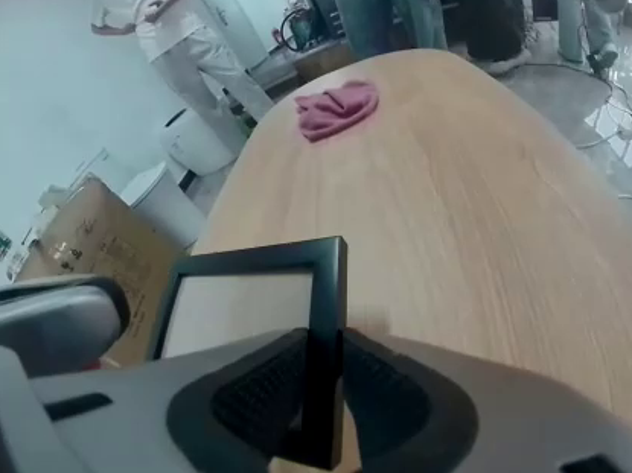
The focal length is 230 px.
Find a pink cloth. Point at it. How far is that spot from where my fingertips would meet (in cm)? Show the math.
Where the fingertips would meet: pixel (311, 329), depth ≈ 10.7 cm
Pink cloth: pixel (337, 111), depth ≈ 35.3 cm
Forward = object depth − fingertip depth = 35.3 − 10.7 = 24.6 cm
Right of the fingertips ≈ 2.5 cm
Down from the fingertips ≈ -23.1 cm
Total distance = √(forward² + right² + down²) = √(24.6² + 2.5² + (-23.1)²) = 33.8 cm
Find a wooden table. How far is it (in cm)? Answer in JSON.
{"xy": [492, 215], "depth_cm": 16.3}
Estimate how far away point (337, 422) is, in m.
0.089
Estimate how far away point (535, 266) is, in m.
0.126
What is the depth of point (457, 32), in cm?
149.1
